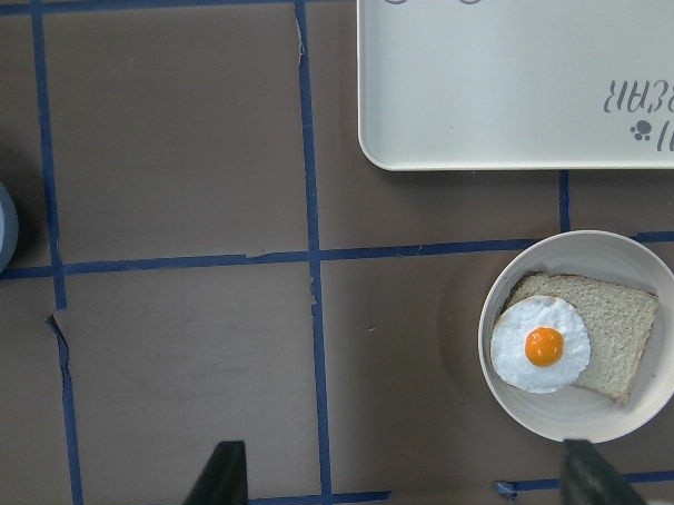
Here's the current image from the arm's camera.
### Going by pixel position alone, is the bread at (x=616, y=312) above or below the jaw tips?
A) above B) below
A

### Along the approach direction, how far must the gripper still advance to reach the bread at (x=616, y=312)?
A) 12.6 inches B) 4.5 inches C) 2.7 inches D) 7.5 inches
A

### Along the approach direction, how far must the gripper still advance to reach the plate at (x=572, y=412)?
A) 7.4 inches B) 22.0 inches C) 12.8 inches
C

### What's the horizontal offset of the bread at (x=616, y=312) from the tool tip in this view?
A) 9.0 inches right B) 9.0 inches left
A

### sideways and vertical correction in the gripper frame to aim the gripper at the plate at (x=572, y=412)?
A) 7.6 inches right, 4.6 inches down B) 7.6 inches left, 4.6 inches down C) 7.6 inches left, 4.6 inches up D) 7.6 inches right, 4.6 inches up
A

